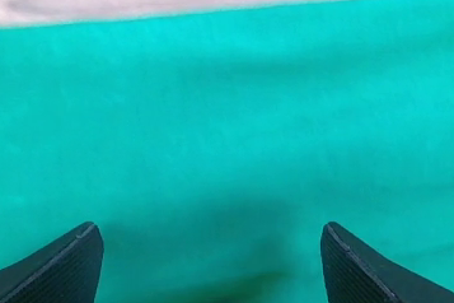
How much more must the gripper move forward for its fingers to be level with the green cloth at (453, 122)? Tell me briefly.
Looking down the gripper's axis, the fingertips are behind the green cloth at (453, 122) by 52mm.

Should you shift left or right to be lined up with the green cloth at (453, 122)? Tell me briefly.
To grasp the green cloth at (453, 122), the jaws have to slide right.

